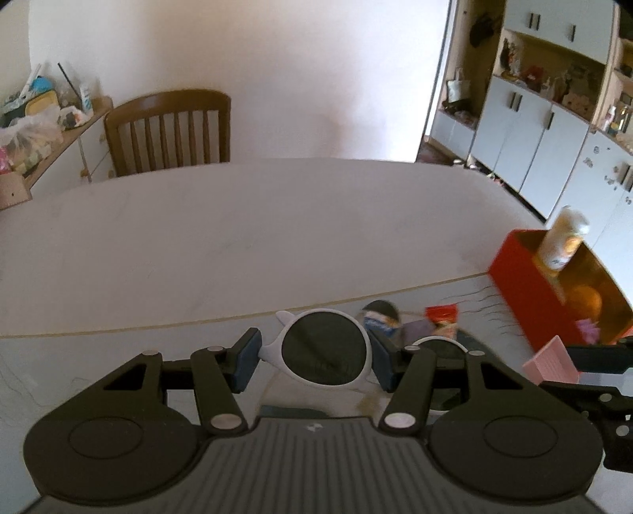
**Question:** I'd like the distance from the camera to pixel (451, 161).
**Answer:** Roughly 250.9 centimeters.

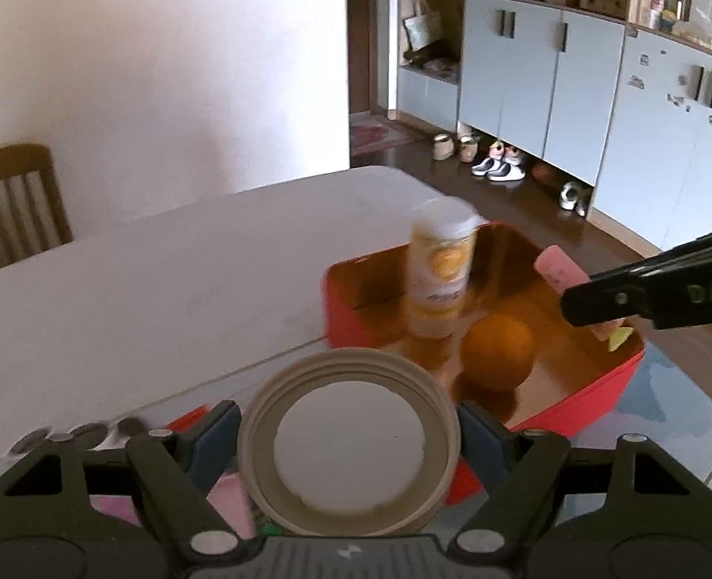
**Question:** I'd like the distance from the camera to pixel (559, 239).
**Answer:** Roughly 190.2 centimeters.

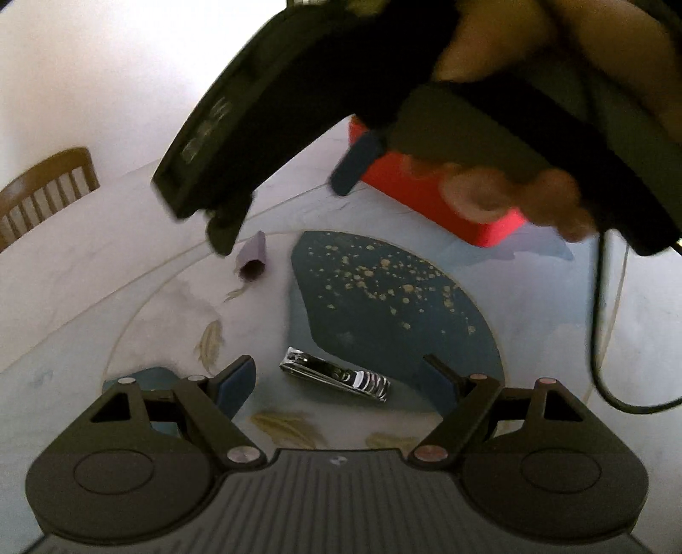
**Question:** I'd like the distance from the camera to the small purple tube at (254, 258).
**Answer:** Roughly 21.6 centimeters.

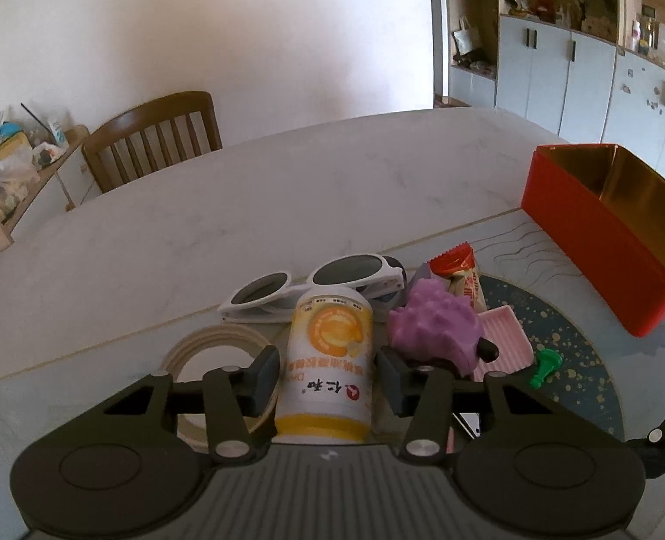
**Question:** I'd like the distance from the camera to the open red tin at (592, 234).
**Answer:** Roughly 19.6 centimeters.

